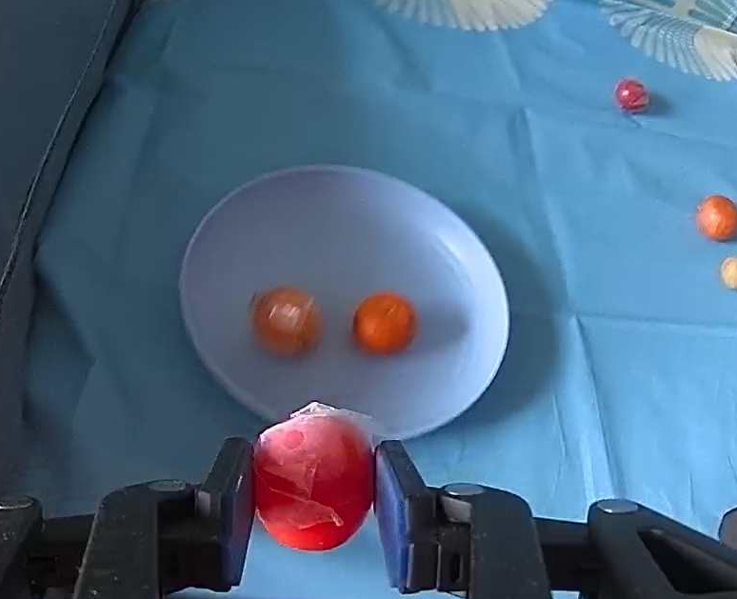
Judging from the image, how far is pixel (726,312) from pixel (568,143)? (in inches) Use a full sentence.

The Euclidean distance from pixel (726,312) to pixel (568,143) measures 8 inches.

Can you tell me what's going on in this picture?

A black gripper holds a red, plastic-wrapped object near a pale plate with orange, fruit-like items on it, while a few more small round items lie on the blue cloth to the right.

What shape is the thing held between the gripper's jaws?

It is round, like a ball.

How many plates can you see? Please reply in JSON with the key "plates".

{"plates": 1}

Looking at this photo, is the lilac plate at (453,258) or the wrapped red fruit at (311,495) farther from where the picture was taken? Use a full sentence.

Measured from the camera, the farther of the lilac plate at (453,258) and the wrapped red fruit at (311,495) is the lilac plate.

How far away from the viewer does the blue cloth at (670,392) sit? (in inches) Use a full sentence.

The distance between the lens and the blue cloth at (670,392) is 18 inches.

